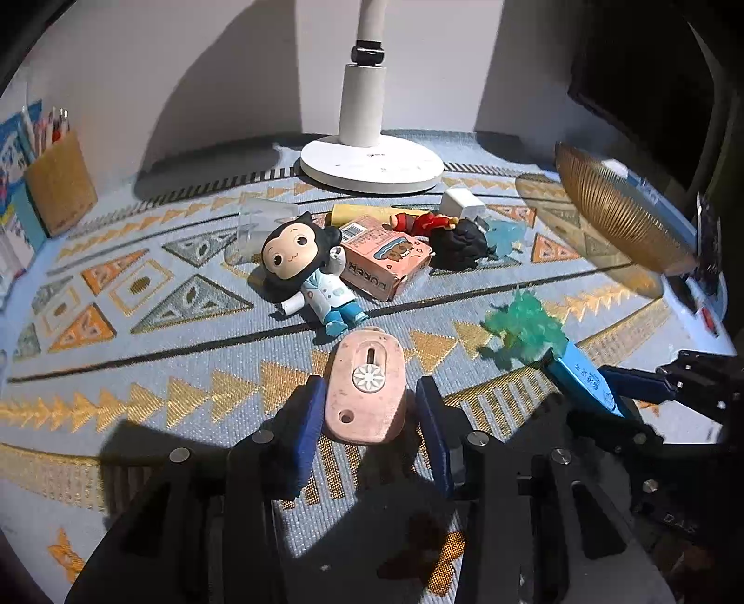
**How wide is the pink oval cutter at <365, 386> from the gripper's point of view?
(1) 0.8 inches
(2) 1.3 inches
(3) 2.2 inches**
2

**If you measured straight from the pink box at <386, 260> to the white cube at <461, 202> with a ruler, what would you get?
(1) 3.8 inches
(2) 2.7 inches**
1

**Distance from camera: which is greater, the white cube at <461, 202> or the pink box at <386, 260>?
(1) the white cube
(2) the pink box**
1

